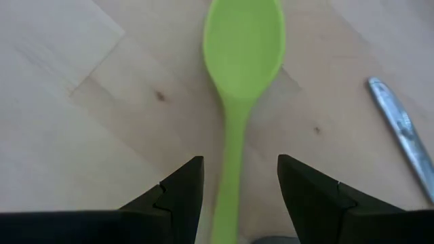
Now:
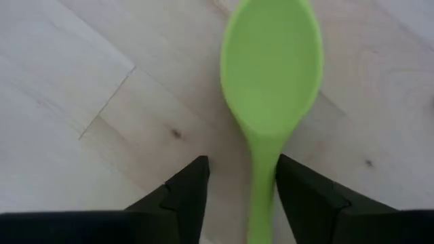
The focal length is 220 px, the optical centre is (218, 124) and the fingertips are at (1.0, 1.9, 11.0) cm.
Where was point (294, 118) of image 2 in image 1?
[261, 85]
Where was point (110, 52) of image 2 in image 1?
[104, 20]
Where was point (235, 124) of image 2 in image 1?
[212, 87]
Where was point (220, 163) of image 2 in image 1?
[197, 123]
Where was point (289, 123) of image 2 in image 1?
[257, 89]
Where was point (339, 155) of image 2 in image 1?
[293, 121]
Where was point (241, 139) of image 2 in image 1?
[217, 102]
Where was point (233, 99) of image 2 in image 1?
[212, 64]
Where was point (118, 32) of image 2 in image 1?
[112, 5]
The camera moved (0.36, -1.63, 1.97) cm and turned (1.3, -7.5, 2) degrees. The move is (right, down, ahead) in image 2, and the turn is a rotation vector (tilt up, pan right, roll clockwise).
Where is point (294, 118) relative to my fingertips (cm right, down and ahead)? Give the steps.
Match in image 1: (261, 85)
Lens distortion: small
With the camera's turn undone = (261, 85) rotated by (-1.3, 7.5, -2) degrees = (290, 87)
Parallax in y = 87 − 118 = -31 px
Pixels from centre = 87 − 124 = -37 px
Depth = (focal length × move down − pixels from centre × move ahead) ÷ parallax = (220 × (-1.63) − (-37) × 1.97) ÷ (-31) = (-358.6 − (-72.89)) ÷ (-31) = -285.71 ÷ (-31) = 9.2 cm
Right of the camera = (x − centre x) × depth ÷ focal length = (294 − 218) × 9.2 ÷ 220 = 3.2 cm
Down from the camera = (y − centre y) × depth ÷ focal length = (118 − 124) × 9.2 ÷ 220 = -0.3 cm
Offset = (right, down, depth) − fingertips = (3.2, -0.3, 9.2) − (1.0, 1.9, 11.0) = (2.2, -2.2, -1.8) cm
If I closed now, would that point be between the fingertips? no
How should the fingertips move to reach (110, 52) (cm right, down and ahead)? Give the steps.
Match in image 1: (104, 20)
Lens distortion: small
With the camera's turn undone = (104, 20) rotated by (-1.3, 7.5, -2) degrees = (136, 35)
Parallax in x = 136 − 110 = 26 px
Pixels from centre = 136 − 218 = -82 px
Depth = (focal length × move right − pixels from centre × move ahead) ÷ parallax = (220 × 0.36 − (-82) × 1.97) ÷ 26 = (79.2 − (-161.54)) ÷ 26 = 240.74 ÷ 26 = 9.3 cm
Right of the camera = (x − centre x) × depth ÷ focal length = (110 − 218) × 9.3 ÷ 220 = -4.6 cm
Down from the camera = (y − centre y) × depth ÷ focal length = (52 − 124) × 9.3 ÷ 220 = -3.0 cm
Offset = (right, down, depth) − fingertips = (-4.6, -3.0, 9.3) − (1.0, 1.9, 11.0) = (-5.6, -4.9, -1.7) cm
If I closed now, would that point be between the fingertips? no
